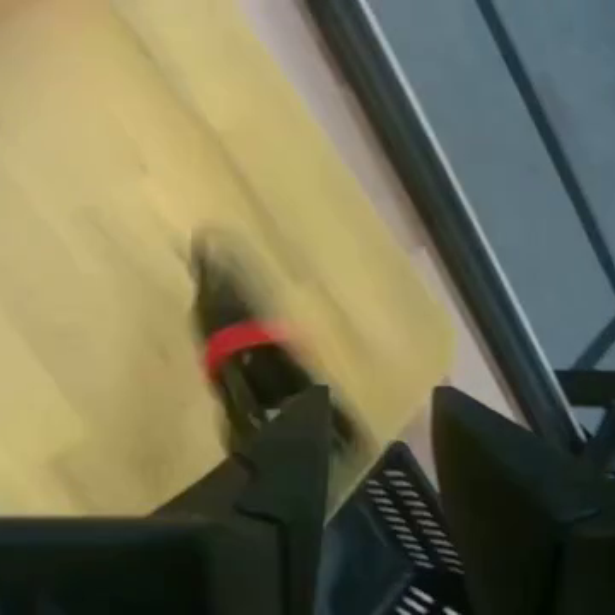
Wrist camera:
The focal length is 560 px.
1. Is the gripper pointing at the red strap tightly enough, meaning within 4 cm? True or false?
false
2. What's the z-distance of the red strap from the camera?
about 28.6 cm
